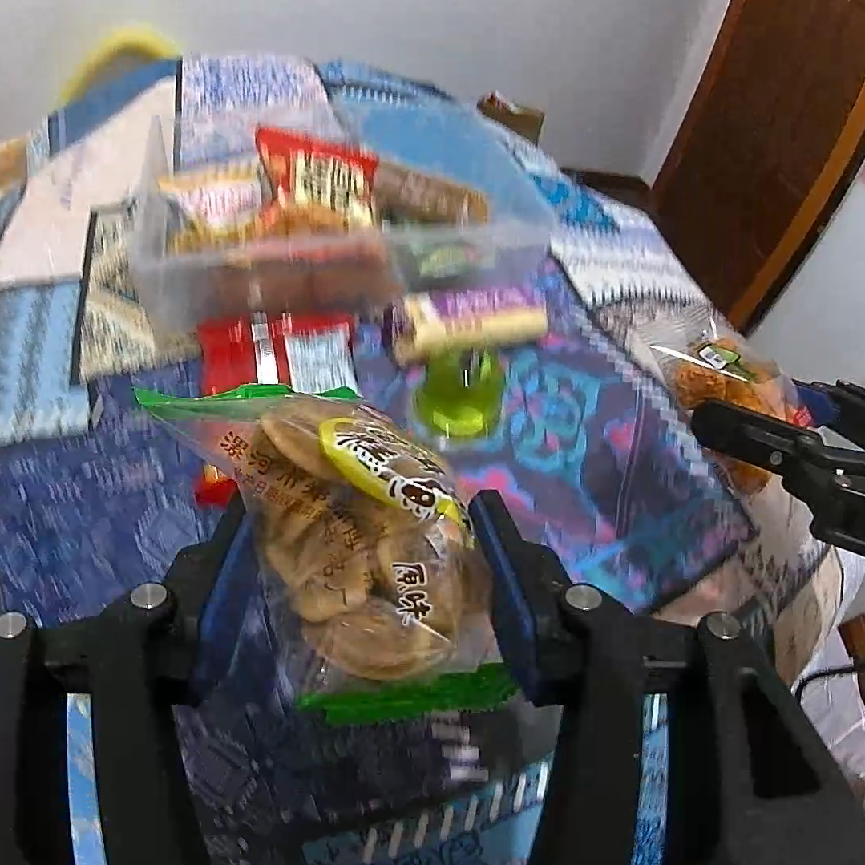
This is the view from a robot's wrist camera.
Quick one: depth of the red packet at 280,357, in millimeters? 248
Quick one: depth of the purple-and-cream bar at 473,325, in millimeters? 286
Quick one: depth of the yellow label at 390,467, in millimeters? 105
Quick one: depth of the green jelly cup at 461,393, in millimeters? 249
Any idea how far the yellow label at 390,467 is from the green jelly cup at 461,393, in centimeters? 15
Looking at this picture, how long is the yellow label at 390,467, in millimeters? 38
